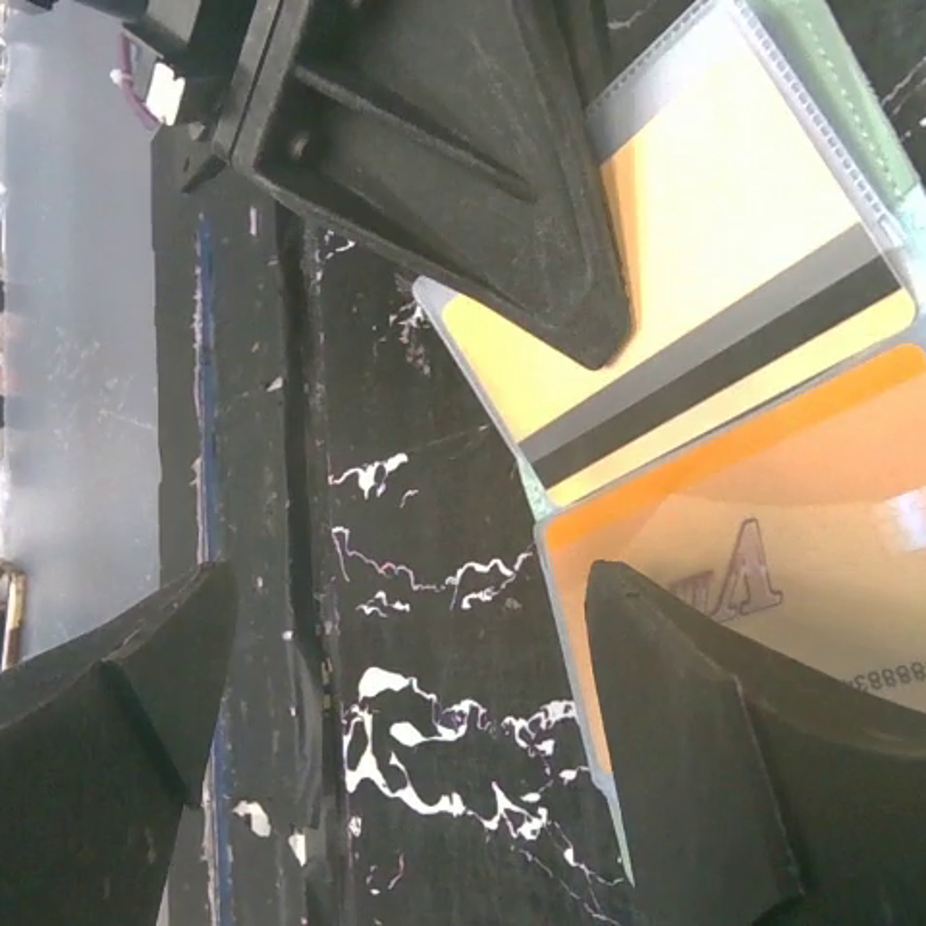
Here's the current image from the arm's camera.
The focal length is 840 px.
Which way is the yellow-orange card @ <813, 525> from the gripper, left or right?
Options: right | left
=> right
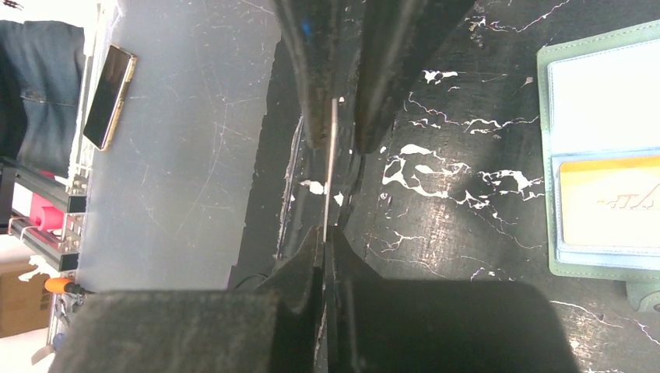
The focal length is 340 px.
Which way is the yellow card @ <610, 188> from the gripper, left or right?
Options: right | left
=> right
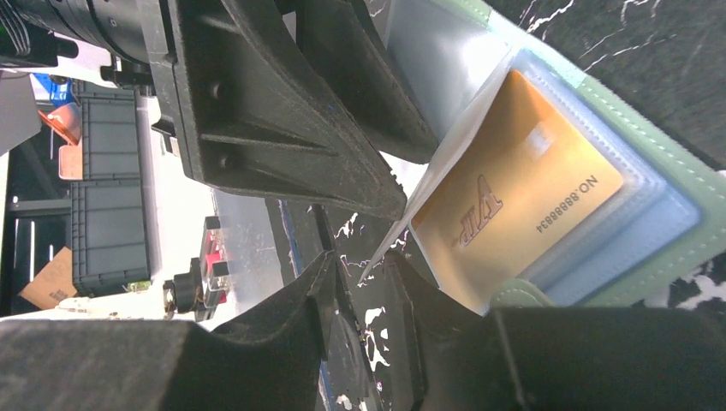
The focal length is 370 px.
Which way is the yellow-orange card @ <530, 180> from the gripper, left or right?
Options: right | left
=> right
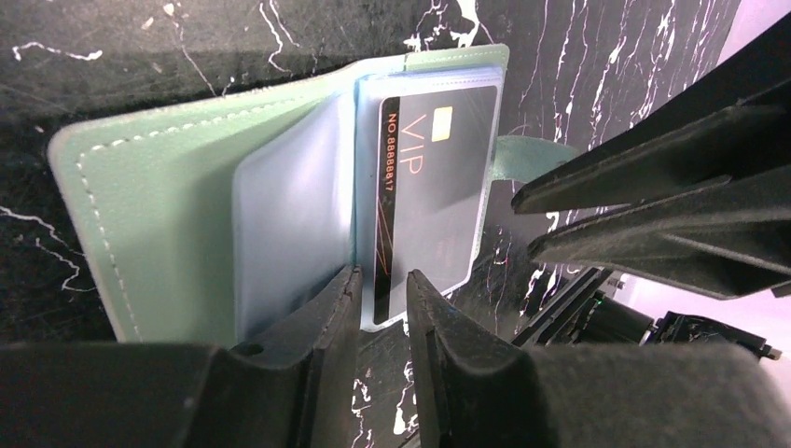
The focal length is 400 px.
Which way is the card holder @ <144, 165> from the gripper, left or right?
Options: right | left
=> left
